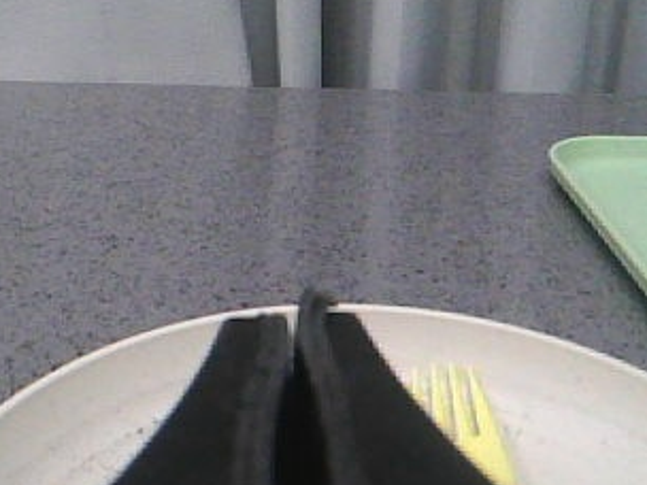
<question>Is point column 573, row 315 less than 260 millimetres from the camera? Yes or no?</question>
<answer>No.</answer>
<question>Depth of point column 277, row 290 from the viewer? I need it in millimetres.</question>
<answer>Roughly 387 millimetres.</answer>
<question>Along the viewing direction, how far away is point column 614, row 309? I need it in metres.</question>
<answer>Looks like 0.381 metres.</answer>
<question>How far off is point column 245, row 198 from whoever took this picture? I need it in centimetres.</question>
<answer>Somewhere near 47.2 centimetres.</answer>
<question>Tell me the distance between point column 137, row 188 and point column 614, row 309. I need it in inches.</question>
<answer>Around 8.6 inches, point to point.</answer>
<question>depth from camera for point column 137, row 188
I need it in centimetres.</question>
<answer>About 47.8 centimetres.</answer>
